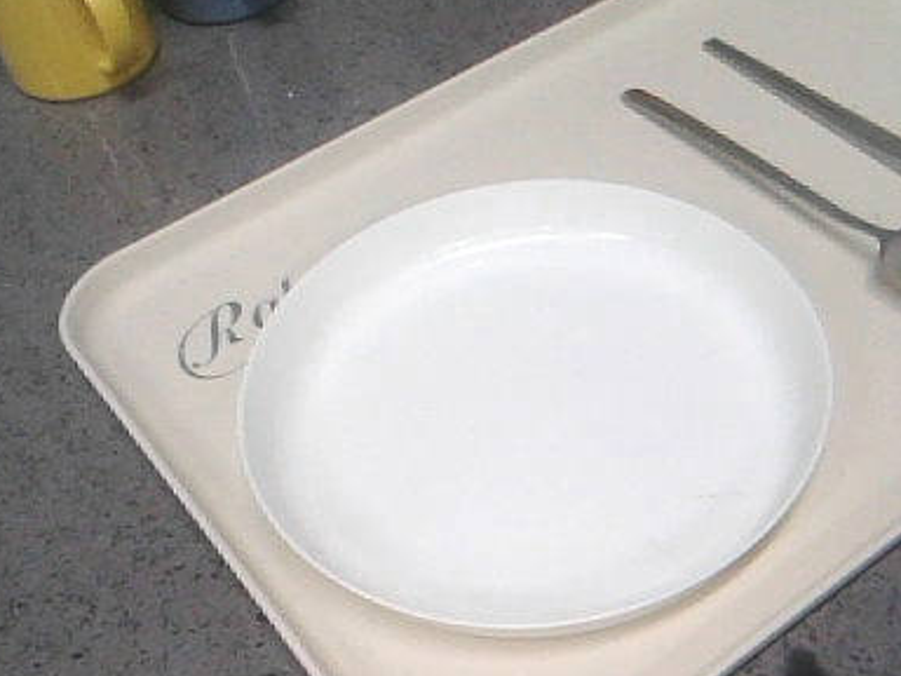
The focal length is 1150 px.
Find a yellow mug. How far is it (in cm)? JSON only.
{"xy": [69, 45], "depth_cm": 48.6}
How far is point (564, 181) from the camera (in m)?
0.418
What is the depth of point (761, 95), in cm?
47.0
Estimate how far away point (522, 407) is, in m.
0.375
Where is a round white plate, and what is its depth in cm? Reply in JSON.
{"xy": [543, 397], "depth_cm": 37.7}
